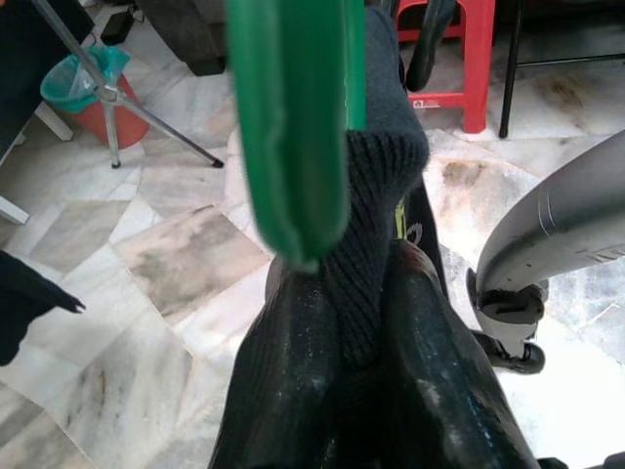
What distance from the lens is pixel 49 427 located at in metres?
0.924

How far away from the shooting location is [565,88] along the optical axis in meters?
1.150

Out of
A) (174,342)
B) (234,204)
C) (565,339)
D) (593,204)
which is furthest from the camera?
(234,204)

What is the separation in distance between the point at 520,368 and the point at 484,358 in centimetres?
83.1

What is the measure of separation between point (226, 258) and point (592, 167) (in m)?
0.900

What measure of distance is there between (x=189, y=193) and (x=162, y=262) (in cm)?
24.0

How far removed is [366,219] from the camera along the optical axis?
2.55 inches

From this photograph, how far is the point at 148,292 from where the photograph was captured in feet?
3.464

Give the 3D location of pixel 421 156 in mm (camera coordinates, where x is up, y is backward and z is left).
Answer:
(14, -68, -18)

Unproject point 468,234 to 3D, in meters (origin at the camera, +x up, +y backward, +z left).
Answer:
(0.001, -0.976, -0.379)

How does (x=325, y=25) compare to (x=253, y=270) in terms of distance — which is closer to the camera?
(x=325, y=25)

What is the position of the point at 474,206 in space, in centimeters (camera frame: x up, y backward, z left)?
(7.2, -101.2, -40.8)

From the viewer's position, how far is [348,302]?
0.211ft

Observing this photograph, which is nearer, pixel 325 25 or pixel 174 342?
pixel 325 25

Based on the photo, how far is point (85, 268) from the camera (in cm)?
113.1

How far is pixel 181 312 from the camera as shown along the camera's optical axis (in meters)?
1.012

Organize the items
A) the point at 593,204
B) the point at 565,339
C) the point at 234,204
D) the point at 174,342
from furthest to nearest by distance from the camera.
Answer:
the point at 234,204
the point at 174,342
the point at 565,339
the point at 593,204

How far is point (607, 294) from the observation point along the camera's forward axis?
838 mm

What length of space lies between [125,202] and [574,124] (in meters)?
1.345

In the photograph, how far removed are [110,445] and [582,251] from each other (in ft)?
3.237

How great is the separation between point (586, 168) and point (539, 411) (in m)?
0.618

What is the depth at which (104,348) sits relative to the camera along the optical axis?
0.997 m

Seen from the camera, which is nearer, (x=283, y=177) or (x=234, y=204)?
(x=283, y=177)
